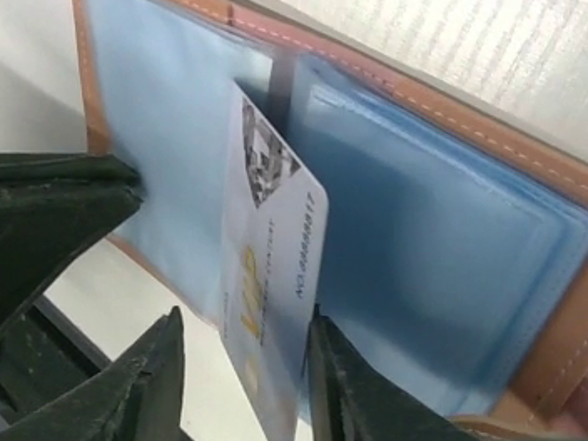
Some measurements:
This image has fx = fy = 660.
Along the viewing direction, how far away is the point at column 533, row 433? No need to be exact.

Depth: 140 mm.

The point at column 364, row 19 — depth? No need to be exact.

Roughly 135 mm.

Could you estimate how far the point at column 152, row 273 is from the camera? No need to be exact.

The point at column 152, row 273 sits about 220 mm away.

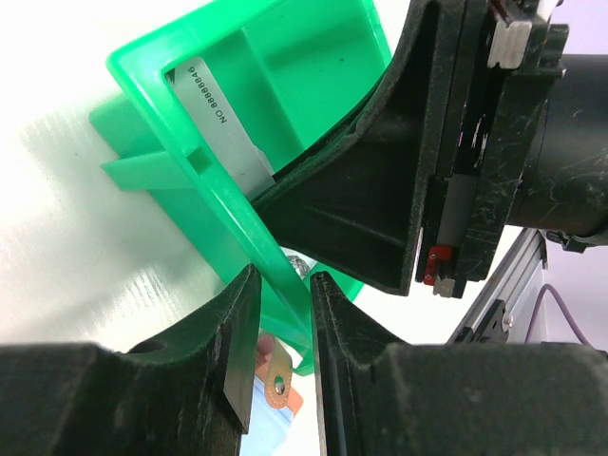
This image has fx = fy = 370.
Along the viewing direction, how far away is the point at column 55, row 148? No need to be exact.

Depth: 149 mm.

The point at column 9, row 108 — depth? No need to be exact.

Roughly 139 mm.

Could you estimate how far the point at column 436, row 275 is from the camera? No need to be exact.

The point at column 436, row 275 sits about 131 mm away.

